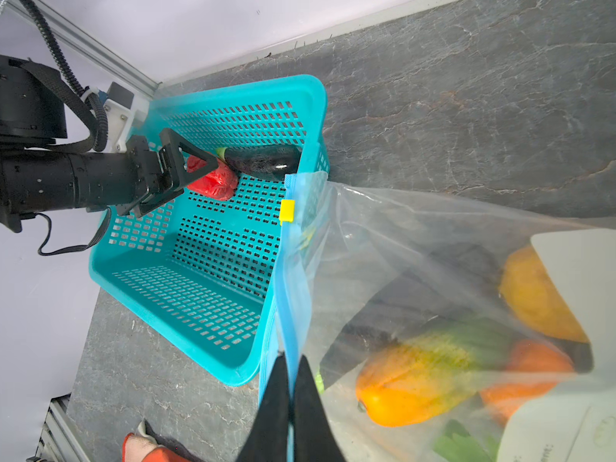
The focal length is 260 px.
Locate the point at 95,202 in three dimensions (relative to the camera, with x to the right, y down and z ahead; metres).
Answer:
(-0.220, -0.027, 0.250)

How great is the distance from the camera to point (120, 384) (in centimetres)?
44.9

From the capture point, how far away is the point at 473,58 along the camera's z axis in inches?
10.68

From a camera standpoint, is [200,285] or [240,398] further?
[200,285]

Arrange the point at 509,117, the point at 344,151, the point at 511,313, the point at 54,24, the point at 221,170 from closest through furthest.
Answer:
1. the point at 511,313
2. the point at 509,117
3. the point at 344,151
4. the point at 221,170
5. the point at 54,24

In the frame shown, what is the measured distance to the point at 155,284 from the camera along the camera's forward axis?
351 millimetres

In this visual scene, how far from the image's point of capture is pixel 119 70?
1.839ft

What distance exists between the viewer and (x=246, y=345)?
249 mm

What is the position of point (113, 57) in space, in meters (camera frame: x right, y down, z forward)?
(-0.443, -0.369, 0.544)

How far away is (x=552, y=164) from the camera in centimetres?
22.8

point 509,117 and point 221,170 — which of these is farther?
point 221,170

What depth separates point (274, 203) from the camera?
0.354 meters

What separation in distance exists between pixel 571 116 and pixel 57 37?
804 mm

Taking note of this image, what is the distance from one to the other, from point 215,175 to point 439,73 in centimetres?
29.8

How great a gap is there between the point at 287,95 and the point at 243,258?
210 mm

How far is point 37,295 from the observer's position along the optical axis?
0.504 m

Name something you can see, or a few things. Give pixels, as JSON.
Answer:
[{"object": "zip-top bag", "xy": [415, 247]}, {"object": "zipper", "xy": [293, 288]}]

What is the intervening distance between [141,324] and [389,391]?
43.8 cm
